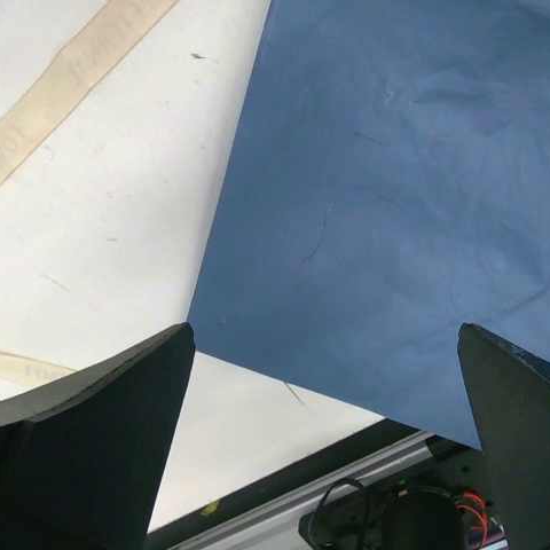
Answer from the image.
[INFO] gripper lateral delta to the beige strip at (124,22): left 0.117m
[INFO] the beige strip at (124,22) forward offset from fingertips along the gripper's axis: 0.183m
